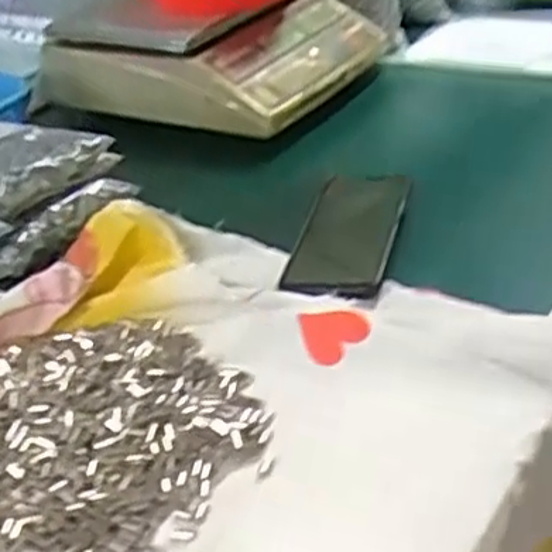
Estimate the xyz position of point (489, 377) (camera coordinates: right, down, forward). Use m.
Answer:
(0.127, 0.060, 0.518)

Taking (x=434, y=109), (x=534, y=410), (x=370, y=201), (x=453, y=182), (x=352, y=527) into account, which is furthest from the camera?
(x=453, y=182)

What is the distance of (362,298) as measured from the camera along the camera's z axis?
60.5 centimetres

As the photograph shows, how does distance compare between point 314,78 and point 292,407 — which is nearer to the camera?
point 292,407

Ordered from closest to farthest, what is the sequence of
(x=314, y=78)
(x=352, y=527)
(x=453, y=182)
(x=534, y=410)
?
(x=352, y=527) → (x=534, y=410) → (x=314, y=78) → (x=453, y=182)

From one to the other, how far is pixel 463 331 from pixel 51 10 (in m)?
0.843

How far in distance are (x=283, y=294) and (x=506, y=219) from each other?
2.400 feet

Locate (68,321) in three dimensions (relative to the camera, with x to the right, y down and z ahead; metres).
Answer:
(-0.154, 0.034, 0.637)

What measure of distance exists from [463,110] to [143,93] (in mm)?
387

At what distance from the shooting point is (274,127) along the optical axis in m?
0.829

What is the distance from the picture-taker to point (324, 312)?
0.573 m

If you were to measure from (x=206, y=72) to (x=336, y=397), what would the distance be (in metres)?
0.440

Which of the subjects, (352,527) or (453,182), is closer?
(352,527)

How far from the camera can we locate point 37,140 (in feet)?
2.253

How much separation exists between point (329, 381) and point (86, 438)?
0.153m

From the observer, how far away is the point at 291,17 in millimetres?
948

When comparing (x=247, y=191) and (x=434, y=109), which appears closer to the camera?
(x=247, y=191)

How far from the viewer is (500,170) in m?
1.140

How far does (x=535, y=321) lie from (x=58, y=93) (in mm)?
644

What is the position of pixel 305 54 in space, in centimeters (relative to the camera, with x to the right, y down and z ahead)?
(3.2, -23.9, 93.6)

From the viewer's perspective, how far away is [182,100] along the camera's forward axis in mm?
849

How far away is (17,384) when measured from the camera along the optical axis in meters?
0.533

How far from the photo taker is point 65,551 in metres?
0.446
